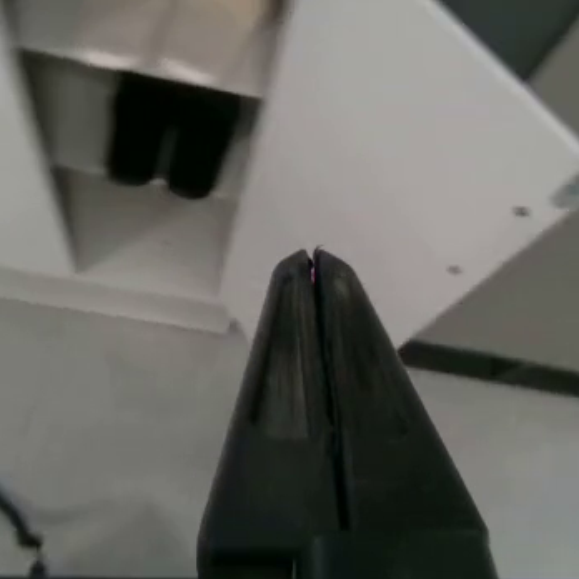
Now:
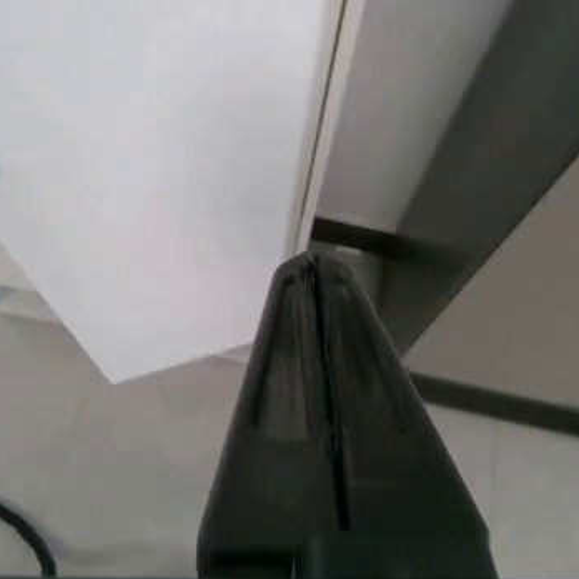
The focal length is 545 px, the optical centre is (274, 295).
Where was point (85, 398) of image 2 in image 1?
[44, 368]
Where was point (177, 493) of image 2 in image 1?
[139, 449]
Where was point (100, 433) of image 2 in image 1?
[61, 400]
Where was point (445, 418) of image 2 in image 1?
hidden
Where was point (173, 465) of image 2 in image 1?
[134, 424]
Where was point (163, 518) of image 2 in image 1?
[128, 473]
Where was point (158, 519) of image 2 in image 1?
[123, 475]
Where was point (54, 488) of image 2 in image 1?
[19, 454]
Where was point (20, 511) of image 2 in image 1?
out of view
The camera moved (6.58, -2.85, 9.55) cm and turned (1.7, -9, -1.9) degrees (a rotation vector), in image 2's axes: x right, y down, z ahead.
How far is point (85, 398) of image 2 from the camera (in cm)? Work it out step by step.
Same point in image 1: (44, 368)
Lens distortion: small
Corrected for the turn = (44, 368) rotated by (-1.7, 9, 1.9) degrees = (136, 374)
Shift in x = 136 - 85 = 51 px
Pixels from centre = 136 - 274 = -138 px
Depth = (focal length · move right - pixels from centre · move ahead) / shift = (545 · 6.58 - (-138) · 9.55) / 51 = (3586.1 - (-1317.9)) / 51 = 4904 / 51 = 96.2 cm
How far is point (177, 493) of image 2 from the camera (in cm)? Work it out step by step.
Same point in image 1: (139, 449)
Lens distortion: small
Corrected for the turn = (139, 449) rotated by (-1.7, 9, 1.9) degrees = (221, 459)
Shift in x = 221 - 177 = 44 px
Pixels from centre = 221 - 274 = -53 px
Depth = (focal length · move right - pixels from centre · move ahead) / shift = (545 · 6.58 - (-53) · 9.55) / 44 = (3586.1 - (-506.15)) / 44 = 4092.25 / 44 = 93.0 cm
